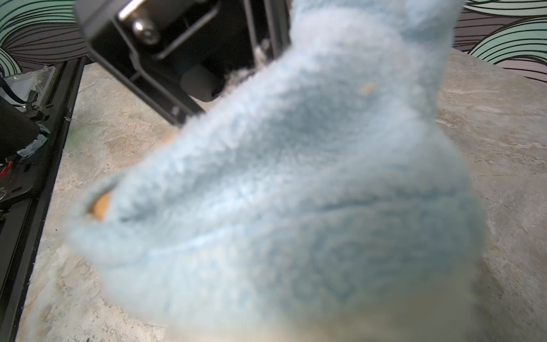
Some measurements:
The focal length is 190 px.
depth of the spot at pixel (349, 118)
Give it in cm.

About 5.1 cm from the camera.

depth of the spot at pixel (495, 135)
Give it in cm.

About 25.3 cm from the camera.

depth of the spot at pixel (54, 283)
Give it in cm.

About 18.1 cm from the camera.

